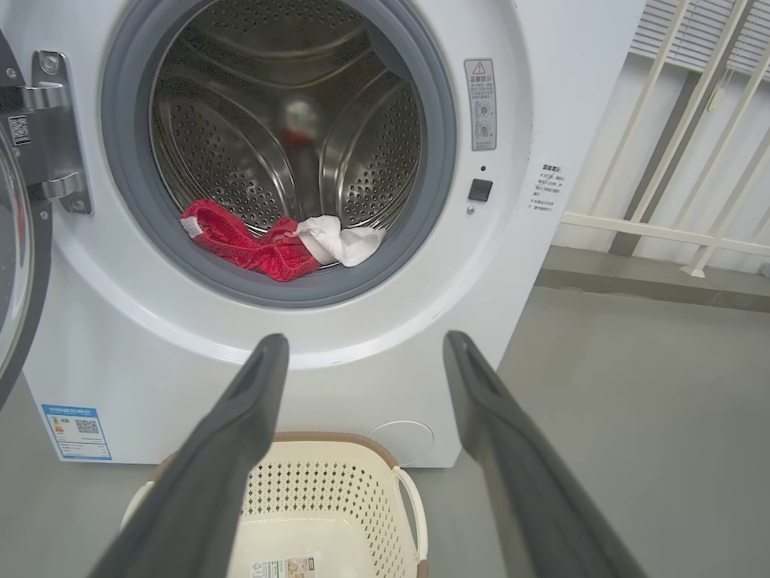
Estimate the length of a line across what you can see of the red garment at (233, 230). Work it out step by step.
Real size ≈ 16.2 cm
Edges: (184, 213), (317, 261)
Size in pixels = √((317 - 184)² + (261 - 213)²) = 141 px
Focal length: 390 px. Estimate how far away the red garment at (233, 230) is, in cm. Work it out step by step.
Depth = focal length · real size / size in pixels = 390 · 16.2 / 141 = 44.8 cm
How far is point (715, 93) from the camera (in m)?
1.26
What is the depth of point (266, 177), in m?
0.72
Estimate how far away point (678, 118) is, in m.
1.32
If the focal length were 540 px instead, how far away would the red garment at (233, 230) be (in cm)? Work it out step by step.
Depth = focal length · real size / size in pixels = 540 · 16.2 / 141 = 62.0 cm
